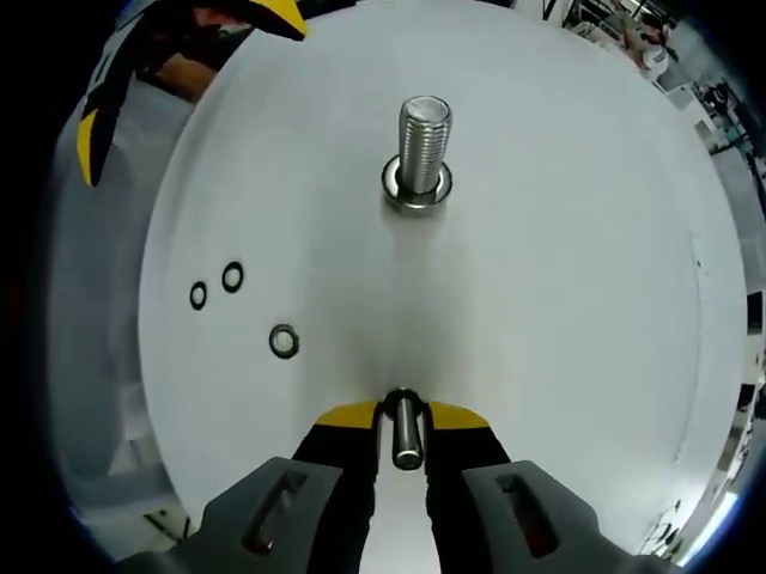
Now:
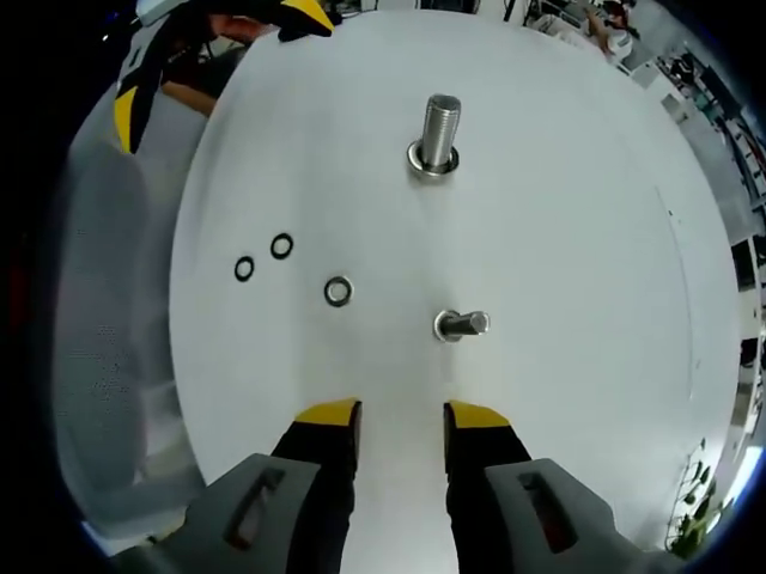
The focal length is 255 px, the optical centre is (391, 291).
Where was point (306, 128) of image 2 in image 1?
[282, 128]
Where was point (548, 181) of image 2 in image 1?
[570, 220]
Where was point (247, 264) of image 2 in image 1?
[200, 292]
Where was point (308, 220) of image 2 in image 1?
[263, 249]
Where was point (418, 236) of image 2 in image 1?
[385, 285]
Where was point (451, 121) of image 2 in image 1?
[437, 137]
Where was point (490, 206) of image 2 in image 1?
[487, 251]
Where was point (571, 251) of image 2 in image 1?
[580, 318]
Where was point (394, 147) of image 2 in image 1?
[376, 160]
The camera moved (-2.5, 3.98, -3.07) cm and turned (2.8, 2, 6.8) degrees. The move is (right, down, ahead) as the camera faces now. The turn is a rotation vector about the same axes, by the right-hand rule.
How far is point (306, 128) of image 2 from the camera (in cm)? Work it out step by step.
Match in image 1: (282, 128)
Lens distortion: too large to triangulate
Depth by eye: about 18.0 cm
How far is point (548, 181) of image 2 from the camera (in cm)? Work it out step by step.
Match in image 1: (570, 220)
Lens distortion: too large to triangulate
Depth by eye: about 17.0 cm
